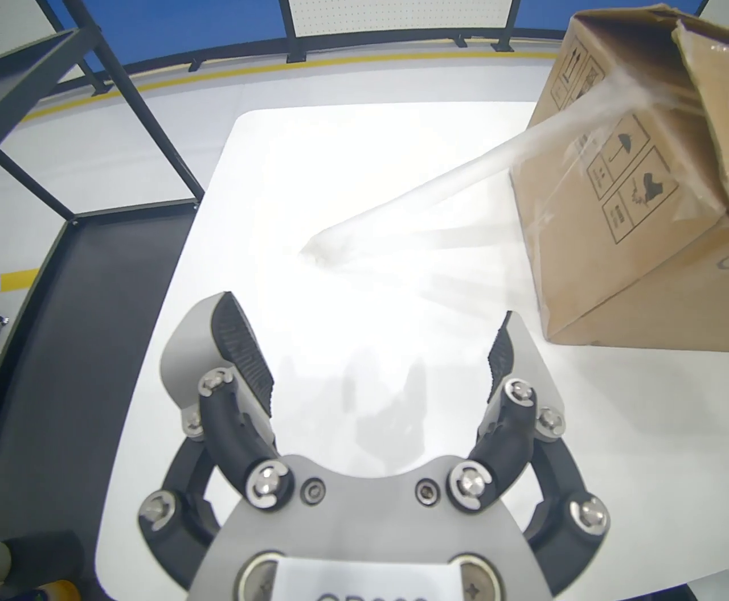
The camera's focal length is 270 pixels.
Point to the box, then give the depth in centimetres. [627, 188], 16.4 cm
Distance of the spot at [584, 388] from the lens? 21.7 cm
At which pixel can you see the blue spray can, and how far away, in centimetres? No blue spray can visible
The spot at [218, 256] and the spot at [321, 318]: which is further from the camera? The spot at [218, 256]
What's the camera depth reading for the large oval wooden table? Not in frame
